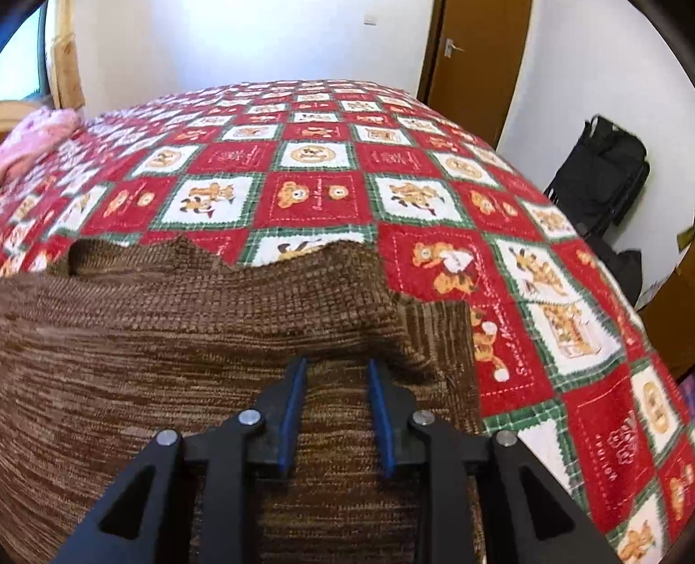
Input: How far is it from the point at (204, 439) over to the point at (282, 384) (mm)?
Output: Around 38 millimeters.
Input: Does the point at (282, 384) lie beyond 200 millimeters of the camera?
Output: Nope.
Input: Verify: the point at (152, 293) has smaller depth from the camera than the point at (126, 445).
Output: Nope.
Input: How far back from the point at (176, 259) is the point at (568, 212) along the optical axis (mm)?
Output: Around 1229 millimeters.
Input: How far back from the lens is the point at (204, 439) (mm)?
Output: Around 66 millimeters.
Input: I want to know how far the point at (126, 445) is from the point at (568, 212). (in mm)
Output: Around 2097 millimeters.
